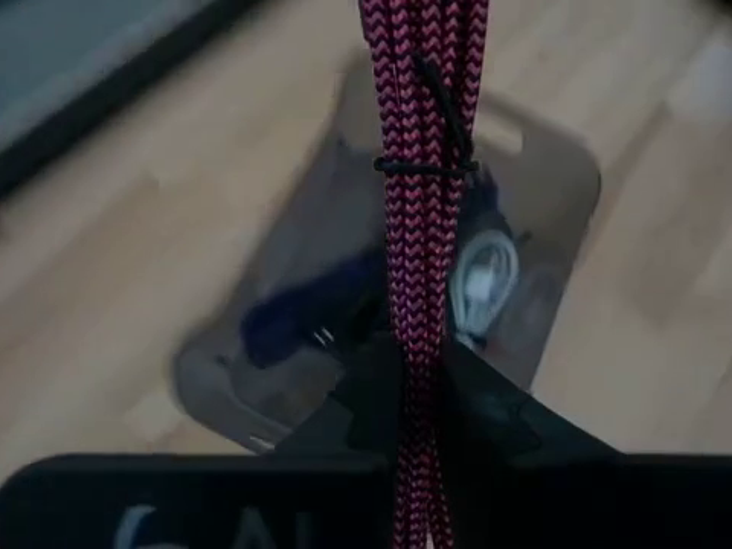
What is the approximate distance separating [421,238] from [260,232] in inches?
8.49

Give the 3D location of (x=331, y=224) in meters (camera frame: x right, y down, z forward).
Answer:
(-0.021, -0.030, 0.304)

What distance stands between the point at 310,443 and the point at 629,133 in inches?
14.60

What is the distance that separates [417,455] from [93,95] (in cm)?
30.2

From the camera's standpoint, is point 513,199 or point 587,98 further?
point 587,98

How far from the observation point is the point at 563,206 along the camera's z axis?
0.328 meters

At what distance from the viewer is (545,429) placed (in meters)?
0.065

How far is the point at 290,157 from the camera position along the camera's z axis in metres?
0.313

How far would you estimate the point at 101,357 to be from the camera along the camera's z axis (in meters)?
0.268

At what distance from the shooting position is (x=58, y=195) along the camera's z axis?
0.289 meters

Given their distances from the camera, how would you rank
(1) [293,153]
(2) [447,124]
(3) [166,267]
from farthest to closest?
(1) [293,153] → (3) [166,267] → (2) [447,124]

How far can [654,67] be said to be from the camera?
0.371 meters

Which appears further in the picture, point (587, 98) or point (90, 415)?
point (587, 98)

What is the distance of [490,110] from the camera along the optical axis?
34.2 cm

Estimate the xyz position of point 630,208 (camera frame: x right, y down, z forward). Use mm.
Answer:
(181, -46, 334)

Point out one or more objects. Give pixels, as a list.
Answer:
- maroon cable (421,183)

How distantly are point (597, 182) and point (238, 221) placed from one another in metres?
0.241

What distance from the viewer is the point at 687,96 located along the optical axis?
1.207ft
